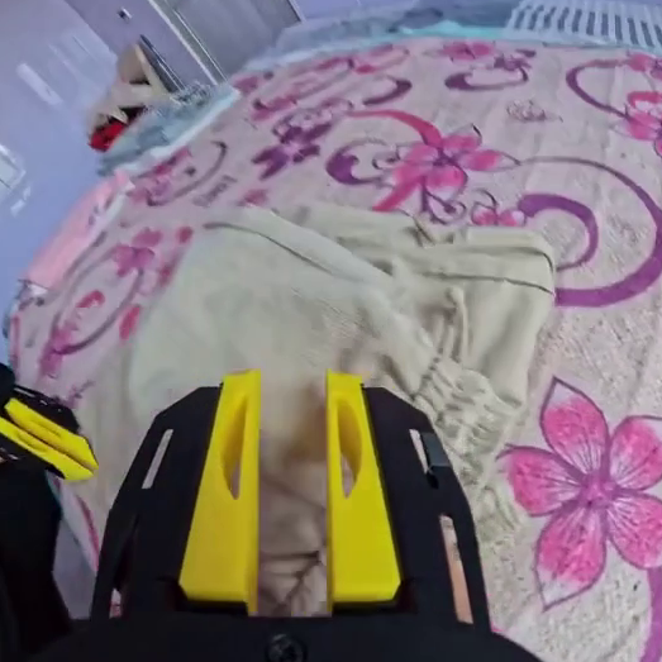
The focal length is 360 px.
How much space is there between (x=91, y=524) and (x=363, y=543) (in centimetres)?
38.3

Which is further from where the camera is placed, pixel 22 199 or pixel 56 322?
pixel 22 199

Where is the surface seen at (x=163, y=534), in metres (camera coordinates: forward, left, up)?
(0.060, 0.034, -0.041)

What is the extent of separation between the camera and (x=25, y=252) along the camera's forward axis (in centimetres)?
194.9

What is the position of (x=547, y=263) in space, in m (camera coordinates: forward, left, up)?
(0.230, -0.154, 0.051)

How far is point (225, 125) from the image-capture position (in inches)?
29.87

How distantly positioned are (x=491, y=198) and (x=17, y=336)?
97.2 centimetres

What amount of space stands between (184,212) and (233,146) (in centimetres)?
19.0

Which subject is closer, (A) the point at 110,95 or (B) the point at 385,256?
(B) the point at 385,256

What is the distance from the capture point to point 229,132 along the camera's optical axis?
2.354ft

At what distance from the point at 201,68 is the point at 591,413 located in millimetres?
2611

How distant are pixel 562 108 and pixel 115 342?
674 millimetres

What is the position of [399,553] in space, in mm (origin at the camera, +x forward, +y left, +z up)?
(62, -15, -44)

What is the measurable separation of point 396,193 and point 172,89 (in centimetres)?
251.4

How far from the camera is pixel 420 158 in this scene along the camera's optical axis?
1.294ft

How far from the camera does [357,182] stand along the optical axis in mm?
416

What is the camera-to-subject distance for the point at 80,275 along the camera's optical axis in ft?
2.083

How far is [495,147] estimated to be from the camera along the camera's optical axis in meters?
0.357

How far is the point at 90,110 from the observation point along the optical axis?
1989 mm

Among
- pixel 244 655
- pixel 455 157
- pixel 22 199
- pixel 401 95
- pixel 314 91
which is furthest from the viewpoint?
pixel 22 199

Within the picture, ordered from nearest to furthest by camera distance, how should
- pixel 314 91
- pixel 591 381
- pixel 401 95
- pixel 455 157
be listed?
pixel 591 381 → pixel 455 157 → pixel 401 95 → pixel 314 91

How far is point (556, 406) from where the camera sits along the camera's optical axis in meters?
0.201
